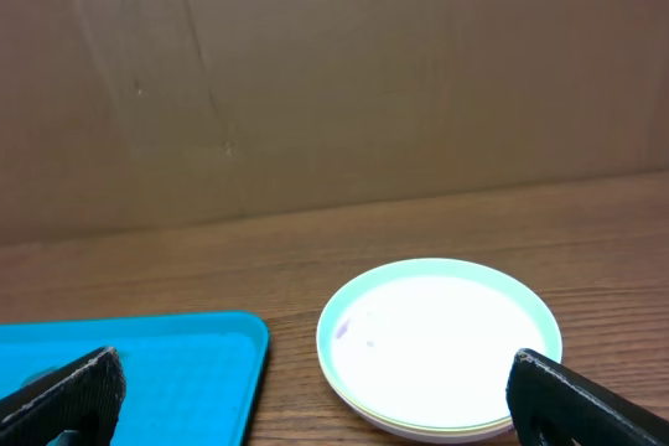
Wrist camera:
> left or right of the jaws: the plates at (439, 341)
Right.
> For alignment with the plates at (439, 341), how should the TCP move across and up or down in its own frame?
Right 0.103 meters / down 0.158 meters.
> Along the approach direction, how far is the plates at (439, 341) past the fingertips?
0.192 meters.
